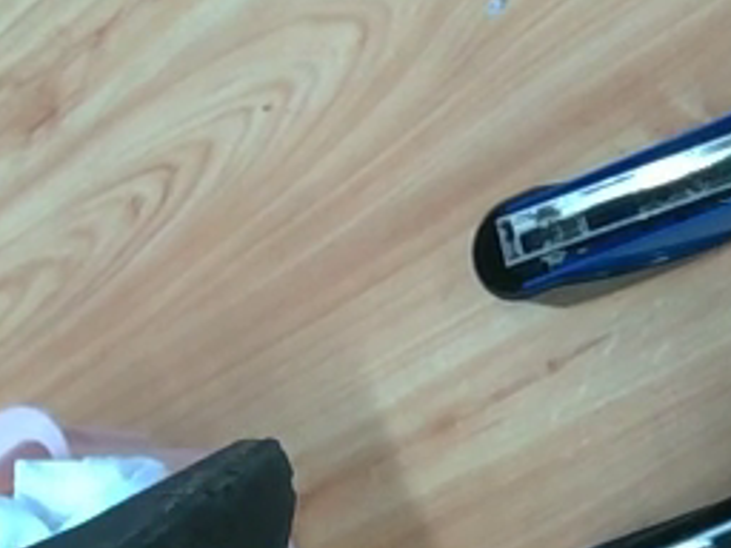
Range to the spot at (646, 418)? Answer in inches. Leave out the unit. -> 11.3
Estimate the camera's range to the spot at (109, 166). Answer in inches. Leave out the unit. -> 16.5
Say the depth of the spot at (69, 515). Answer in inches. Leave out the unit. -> 10.3
